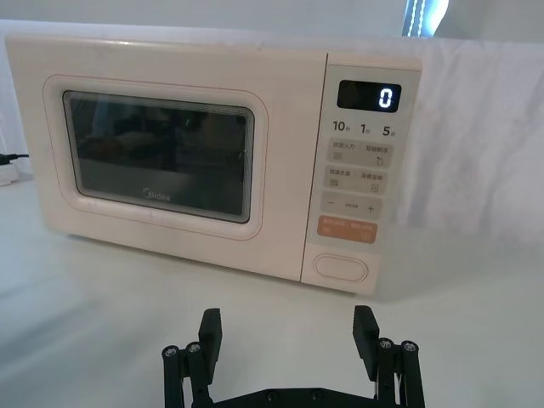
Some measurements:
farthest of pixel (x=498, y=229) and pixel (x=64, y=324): Pixel (x=498, y=229).
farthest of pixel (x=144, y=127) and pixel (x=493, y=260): Pixel (x=493, y=260).
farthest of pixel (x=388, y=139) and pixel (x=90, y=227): Pixel (x=90, y=227).
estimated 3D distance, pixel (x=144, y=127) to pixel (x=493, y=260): 20 inches.
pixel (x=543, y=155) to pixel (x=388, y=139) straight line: 17 inches.
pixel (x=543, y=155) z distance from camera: 22 inches.
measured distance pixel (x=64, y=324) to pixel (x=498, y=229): 27 inches.
